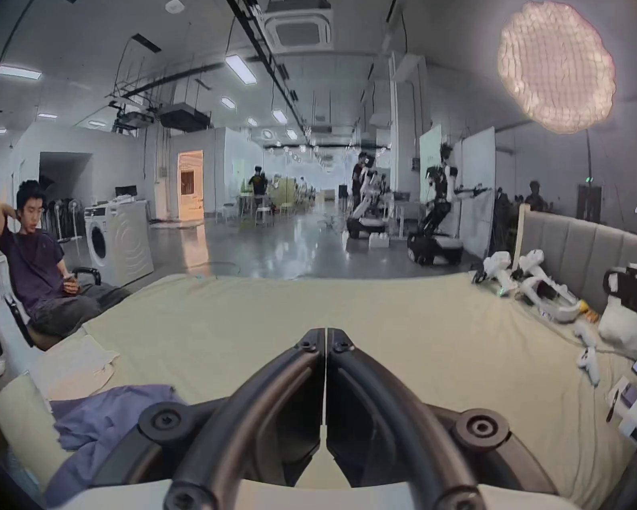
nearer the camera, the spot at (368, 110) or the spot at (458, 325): the spot at (458, 325)
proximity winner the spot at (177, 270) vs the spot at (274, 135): the spot at (177, 270)
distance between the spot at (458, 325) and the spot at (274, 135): 7.6 meters
